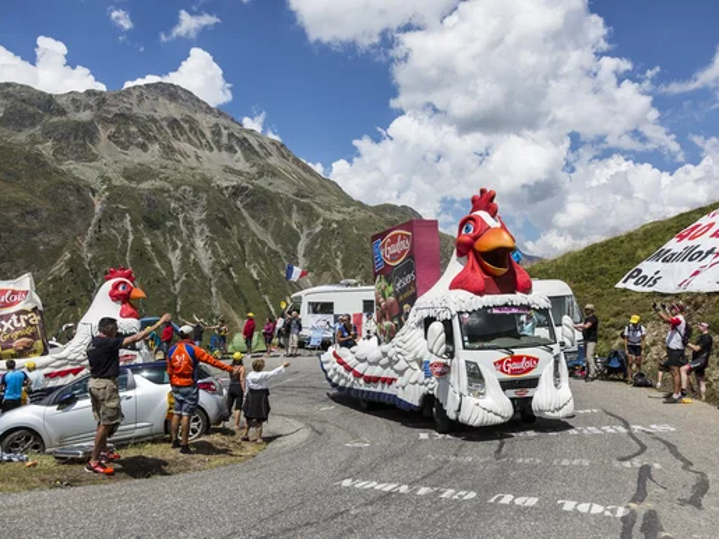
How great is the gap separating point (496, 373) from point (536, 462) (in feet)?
6.43

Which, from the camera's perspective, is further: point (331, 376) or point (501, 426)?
point (331, 376)

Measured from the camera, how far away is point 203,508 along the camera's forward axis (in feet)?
20.3

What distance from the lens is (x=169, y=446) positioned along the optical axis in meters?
10.00

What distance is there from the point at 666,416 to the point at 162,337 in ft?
51.5

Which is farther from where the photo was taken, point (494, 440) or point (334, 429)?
point (334, 429)

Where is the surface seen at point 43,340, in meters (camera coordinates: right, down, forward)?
(-8.01, 1.79, 15.08)

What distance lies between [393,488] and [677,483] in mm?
3220

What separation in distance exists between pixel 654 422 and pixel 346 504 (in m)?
6.61

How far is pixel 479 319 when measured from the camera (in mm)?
10114

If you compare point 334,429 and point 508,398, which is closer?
point 508,398

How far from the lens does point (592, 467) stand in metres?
7.45

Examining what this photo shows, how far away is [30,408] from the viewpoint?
32.3 feet

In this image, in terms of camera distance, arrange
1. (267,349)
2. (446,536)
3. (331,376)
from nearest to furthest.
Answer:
1. (446,536)
2. (331,376)
3. (267,349)

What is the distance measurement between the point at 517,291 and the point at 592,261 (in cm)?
1668

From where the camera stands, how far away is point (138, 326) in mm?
14494

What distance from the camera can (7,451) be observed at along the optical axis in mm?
9426

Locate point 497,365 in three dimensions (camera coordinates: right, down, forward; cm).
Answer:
(225, 156, 957)

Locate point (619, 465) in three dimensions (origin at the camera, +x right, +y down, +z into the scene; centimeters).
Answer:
(331, 250, 747)

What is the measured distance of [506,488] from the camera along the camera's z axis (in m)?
6.72

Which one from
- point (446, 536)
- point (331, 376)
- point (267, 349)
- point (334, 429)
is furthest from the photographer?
point (267, 349)

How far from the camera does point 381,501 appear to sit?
6.36 meters

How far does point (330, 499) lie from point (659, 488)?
3.64 metres
